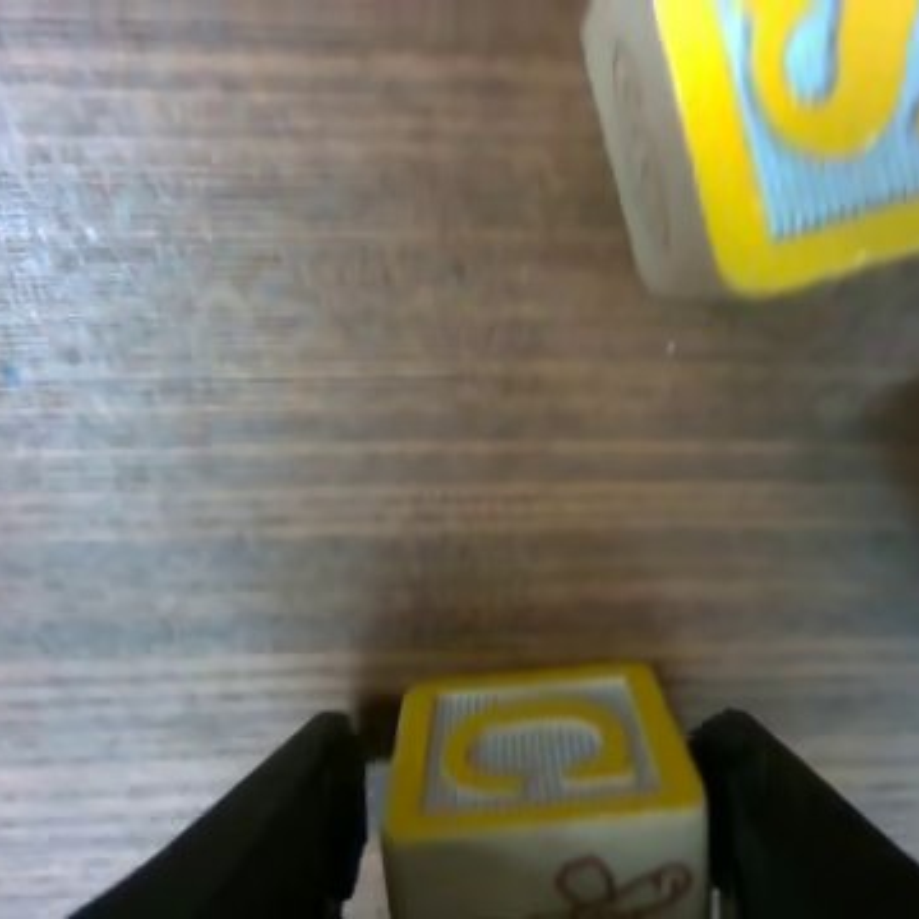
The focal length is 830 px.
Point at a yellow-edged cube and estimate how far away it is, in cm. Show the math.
Position in the image: (545, 756)
Opposite edges: (386, 791), (705, 791)
Size in the image = 705 - 386 = 319 px
Physical size ≈ 3.0 cm
Distance from the camera = focal length · physical size / size in the image = 830 · 3.0 / 319 = 7.8 cm
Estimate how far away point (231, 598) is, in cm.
9.8
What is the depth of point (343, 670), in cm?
10.1
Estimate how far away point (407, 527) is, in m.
0.10
